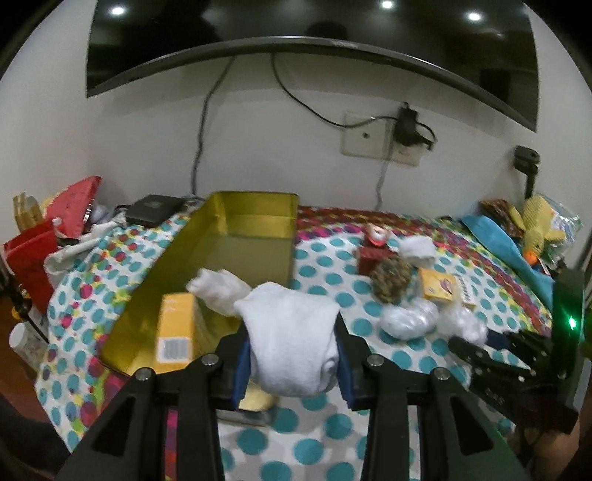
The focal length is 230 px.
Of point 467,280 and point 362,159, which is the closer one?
point 467,280

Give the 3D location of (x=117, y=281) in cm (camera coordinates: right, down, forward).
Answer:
(-26.4, 4.0, 26.7)

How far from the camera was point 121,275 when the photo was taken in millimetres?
279

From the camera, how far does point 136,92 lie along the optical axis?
0.308 metres

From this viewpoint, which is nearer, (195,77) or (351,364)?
(351,364)

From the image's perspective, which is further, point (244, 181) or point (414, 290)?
point (244, 181)

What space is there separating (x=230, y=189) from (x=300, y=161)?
158mm

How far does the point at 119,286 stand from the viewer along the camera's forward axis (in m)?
0.259

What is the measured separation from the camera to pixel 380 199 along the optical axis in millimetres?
458

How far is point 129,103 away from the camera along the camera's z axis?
0.320m

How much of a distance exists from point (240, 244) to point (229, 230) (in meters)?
0.047

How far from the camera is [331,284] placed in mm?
288

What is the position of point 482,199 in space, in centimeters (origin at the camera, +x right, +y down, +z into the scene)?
(50.3, -14.6, 42.9)

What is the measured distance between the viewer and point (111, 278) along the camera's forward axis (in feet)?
0.886

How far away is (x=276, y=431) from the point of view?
145 mm

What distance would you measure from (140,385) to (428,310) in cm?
25.3

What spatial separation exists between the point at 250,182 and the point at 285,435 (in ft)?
1.429

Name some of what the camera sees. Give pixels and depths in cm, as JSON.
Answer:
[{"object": "yellow carton", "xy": [177, 329], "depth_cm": 15.7}, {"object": "long gold-lined box", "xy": [255, 222], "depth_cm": 39.6}, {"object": "rolled white sock", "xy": [292, 333], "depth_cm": 10.1}]
